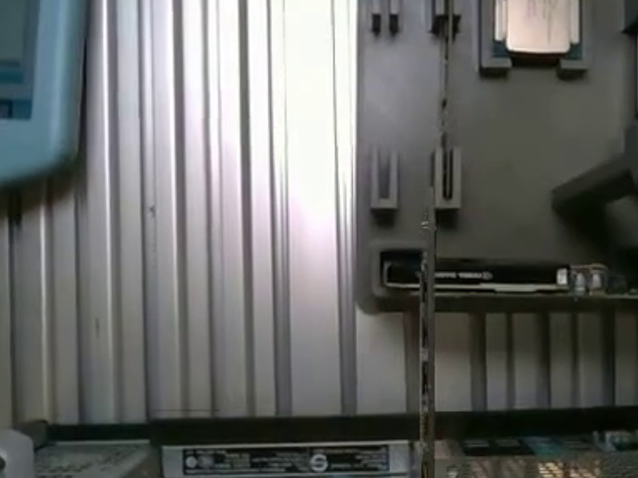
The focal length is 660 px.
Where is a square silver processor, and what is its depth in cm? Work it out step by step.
Location: (537, 12)
Opposite edges: (495, 17), (578, 17)
Apparent span = 578 - 495 = 83 px
Physical span: about 4.9 cm
Distance from the camera = focal length * physical span / apparent span = 660 * 4.9 / 83 = 39.0 cm
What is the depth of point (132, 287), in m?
0.39
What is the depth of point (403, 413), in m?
0.39
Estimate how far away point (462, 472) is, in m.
0.32
